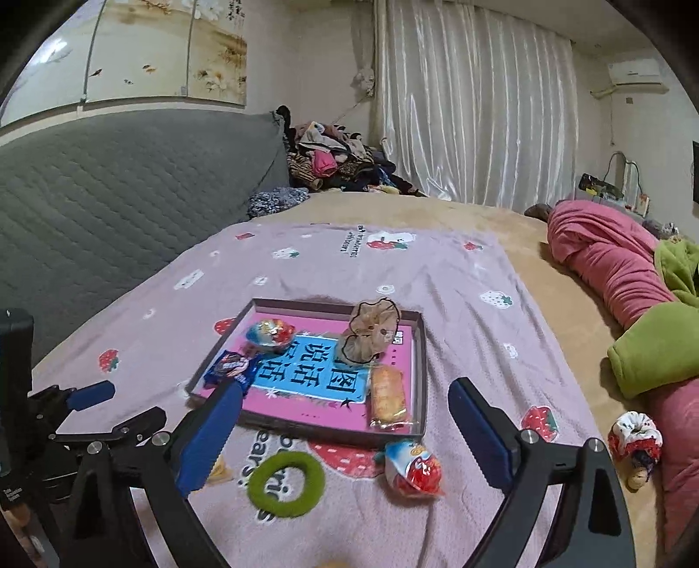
From the viewpoint of this photo, the spot at pixel (x=375, y=523) is 0.189 metres away.
From the viewpoint of this photo, the spot at pixel (x=168, y=145) is 0.694 metres away.
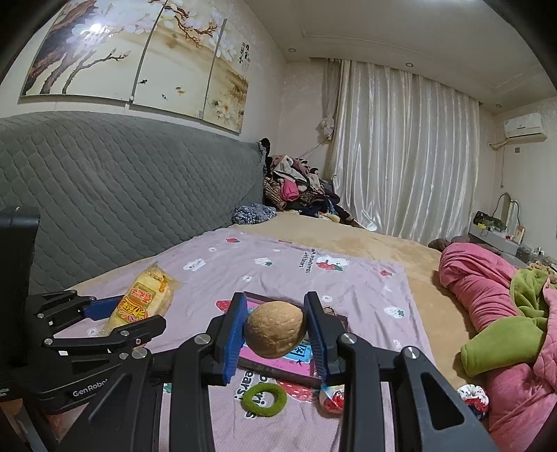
From the viewpoint of this photo, the spot at pixel (x=243, y=390) is 0.334 metres away.
From the viewpoint of this photo, the spot at pixel (x=103, y=252) is 0.583 metres away.
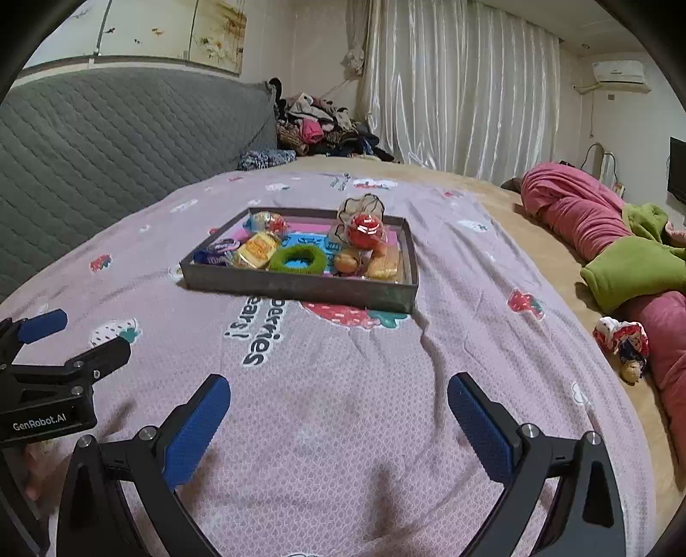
From the viewpoint of this photo, the spot at pixel (x=426, y=157) is 2.189 metres away.
From the viewpoint of this photo, the spot at pixel (x=396, y=174) is 1.096 metres away.
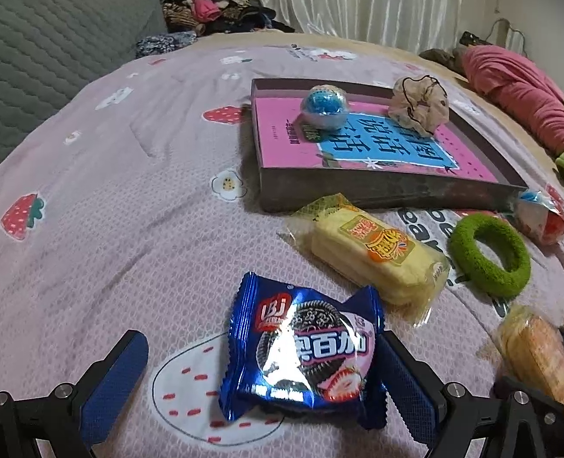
From the viewpoint of this photo, the spot at pixel (x=388, y=60) is 0.678 metres away.
From the viewpoint of this photo, the spot at pixel (x=154, y=181) is 0.202 metres away.
